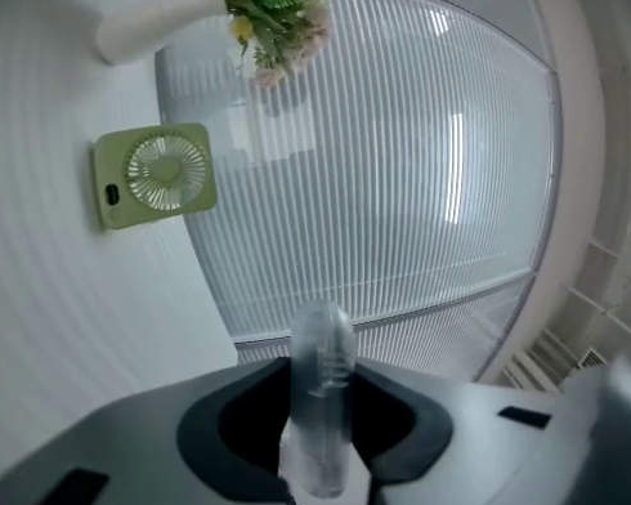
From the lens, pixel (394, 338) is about 68.7 centimetres away.
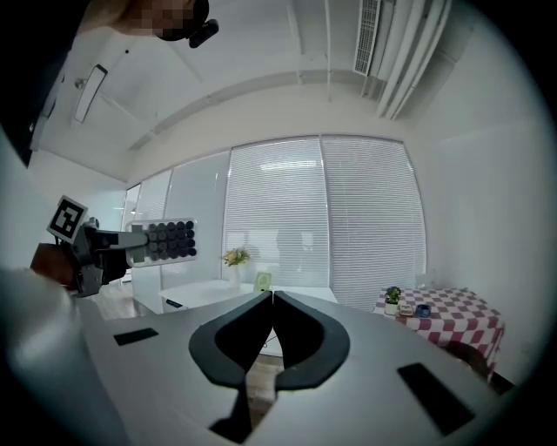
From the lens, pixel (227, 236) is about 125.1 centimetres away.
